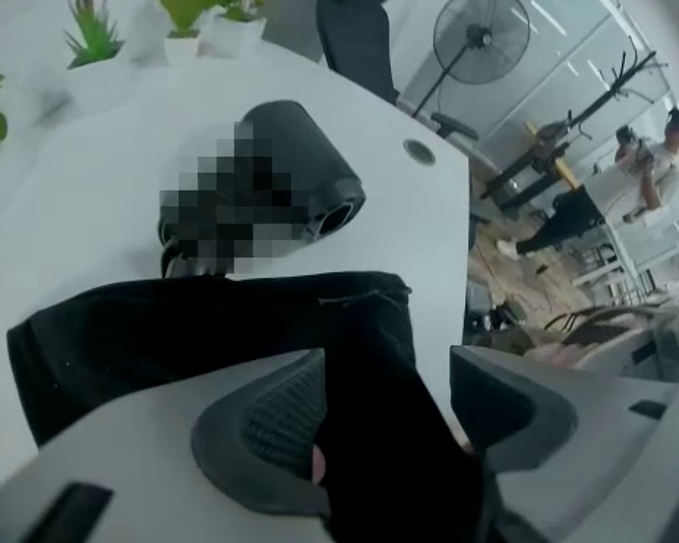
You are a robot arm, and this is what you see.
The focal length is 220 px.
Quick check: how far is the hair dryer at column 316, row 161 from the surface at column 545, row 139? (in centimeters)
146.8 cm
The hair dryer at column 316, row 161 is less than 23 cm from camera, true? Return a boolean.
true
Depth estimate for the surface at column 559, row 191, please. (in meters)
1.633 m
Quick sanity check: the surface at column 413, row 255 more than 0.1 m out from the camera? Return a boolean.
true
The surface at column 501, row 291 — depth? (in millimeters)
1325 mm
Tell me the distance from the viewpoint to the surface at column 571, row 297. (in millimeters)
1627 mm
